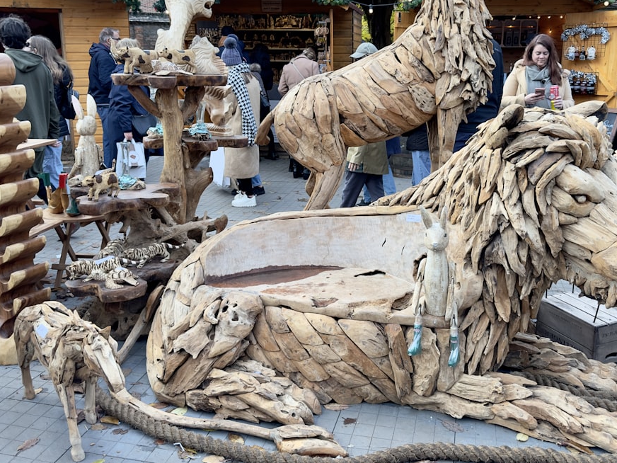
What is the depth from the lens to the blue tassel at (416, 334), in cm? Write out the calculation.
Edge pixels: (420, 313), (412, 357)
Physical size across the line of sight ≈ 18.0 cm
Size in pixels = √((420 - 412)² + (357 - 313)²) = 45 px
Focal length ≈ 580 px
Distance = focal length · physical size / size in pixels = 580 · 18.0 / 45 = 232.0 cm
